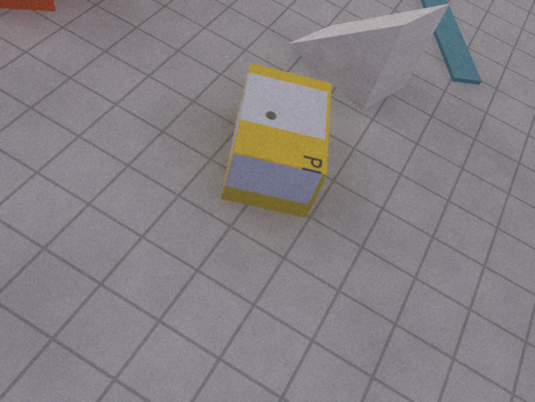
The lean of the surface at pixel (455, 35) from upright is 90°.
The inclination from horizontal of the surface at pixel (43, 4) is 90°.
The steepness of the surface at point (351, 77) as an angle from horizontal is 90°.
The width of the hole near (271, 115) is 0.5 centimetres.
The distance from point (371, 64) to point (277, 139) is 8.9 centimetres.
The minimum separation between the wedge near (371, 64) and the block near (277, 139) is 3.6 centimetres.
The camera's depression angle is 51°.
